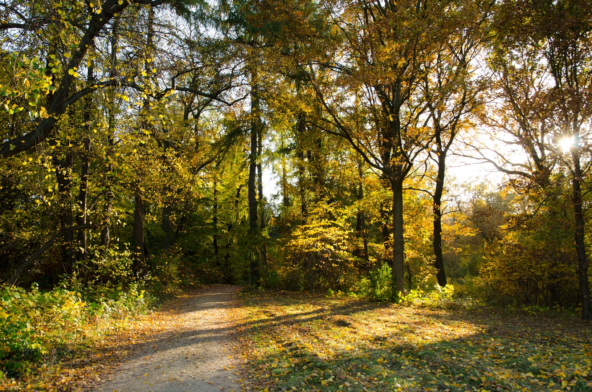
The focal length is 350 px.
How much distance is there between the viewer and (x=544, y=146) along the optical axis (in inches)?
404

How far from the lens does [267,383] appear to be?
5031 mm

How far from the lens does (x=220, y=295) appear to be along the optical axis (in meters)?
16.1

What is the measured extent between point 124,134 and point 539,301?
13.9 metres

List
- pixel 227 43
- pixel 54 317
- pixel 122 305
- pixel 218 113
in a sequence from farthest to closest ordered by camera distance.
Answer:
1. pixel 218 113
2. pixel 227 43
3. pixel 122 305
4. pixel 54 317

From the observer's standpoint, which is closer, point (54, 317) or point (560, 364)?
point (560, 364)

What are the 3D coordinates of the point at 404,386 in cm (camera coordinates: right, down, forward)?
(139, 245, 447)

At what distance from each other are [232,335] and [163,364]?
7.41 feet

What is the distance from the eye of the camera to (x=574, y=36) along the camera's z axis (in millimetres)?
9391

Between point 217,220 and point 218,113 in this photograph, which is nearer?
point 218,113

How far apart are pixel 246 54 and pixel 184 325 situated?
27.8 feet

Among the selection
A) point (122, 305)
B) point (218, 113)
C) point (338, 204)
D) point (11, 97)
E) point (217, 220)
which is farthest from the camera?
point (217, 220)

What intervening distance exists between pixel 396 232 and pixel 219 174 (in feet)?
33.3

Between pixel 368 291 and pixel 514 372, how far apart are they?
964 cm

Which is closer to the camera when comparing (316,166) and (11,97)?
(11,97)

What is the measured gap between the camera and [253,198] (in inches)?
723

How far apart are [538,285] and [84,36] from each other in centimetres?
1511

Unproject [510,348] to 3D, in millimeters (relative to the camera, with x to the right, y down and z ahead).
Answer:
(3680, 2623, 5980)

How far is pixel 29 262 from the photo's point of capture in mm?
7906

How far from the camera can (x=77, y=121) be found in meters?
9.09

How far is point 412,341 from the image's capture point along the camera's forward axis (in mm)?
6758

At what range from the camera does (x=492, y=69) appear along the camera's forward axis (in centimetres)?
1315

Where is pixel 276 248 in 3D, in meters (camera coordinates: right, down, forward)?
(-1.02, 2.66, 17.78)
